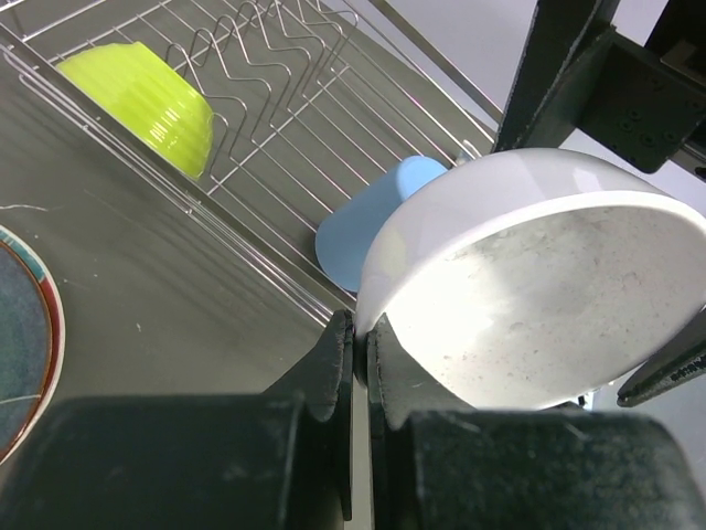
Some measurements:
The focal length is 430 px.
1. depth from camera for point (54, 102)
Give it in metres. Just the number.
0.371
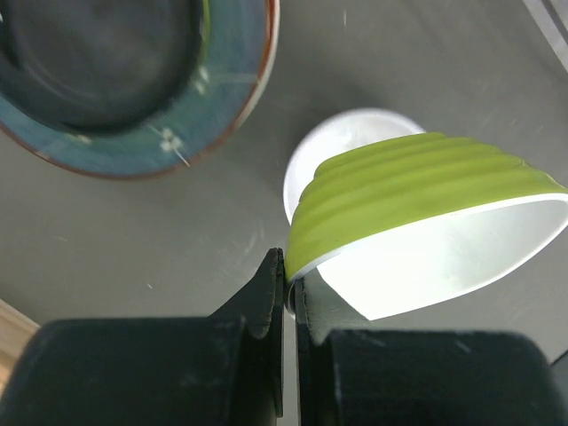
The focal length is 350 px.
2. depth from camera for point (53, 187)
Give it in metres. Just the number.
0.285
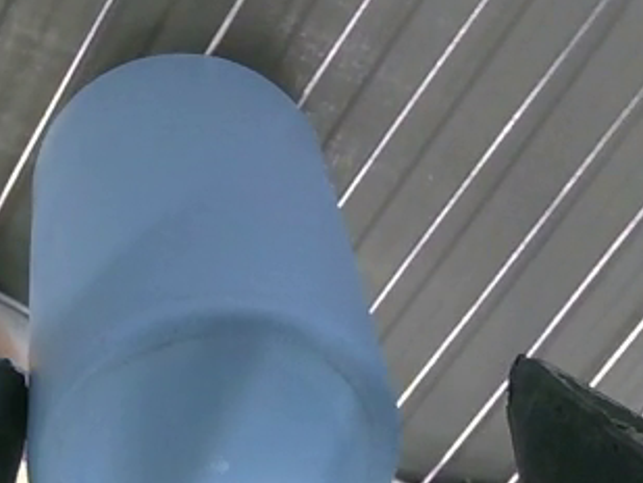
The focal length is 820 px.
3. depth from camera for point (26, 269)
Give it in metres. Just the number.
0.267
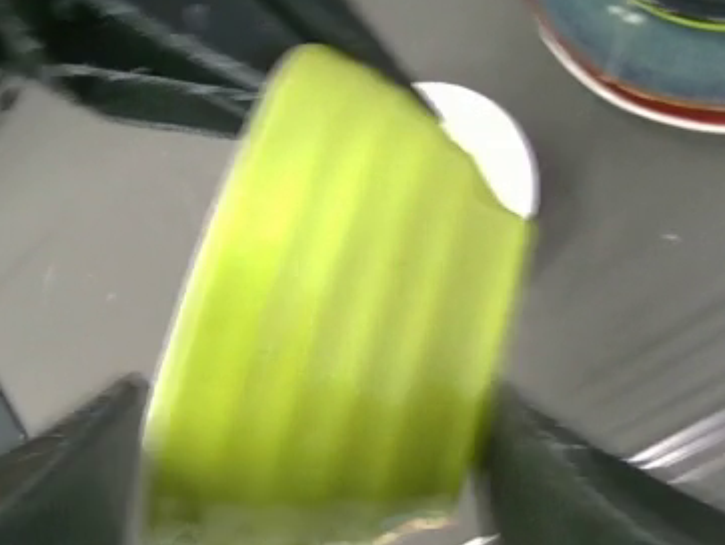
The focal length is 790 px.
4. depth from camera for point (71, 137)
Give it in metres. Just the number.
0.519
